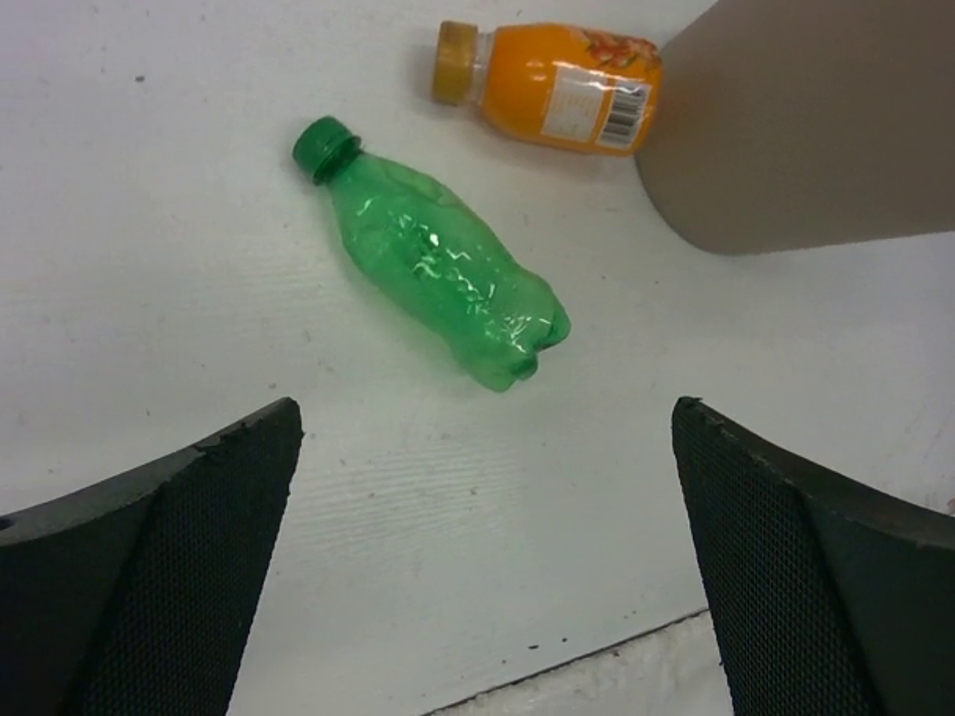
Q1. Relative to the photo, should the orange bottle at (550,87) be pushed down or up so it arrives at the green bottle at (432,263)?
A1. down

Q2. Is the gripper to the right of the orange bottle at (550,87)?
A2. No

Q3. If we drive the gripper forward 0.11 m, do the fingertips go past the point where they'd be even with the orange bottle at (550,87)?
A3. No

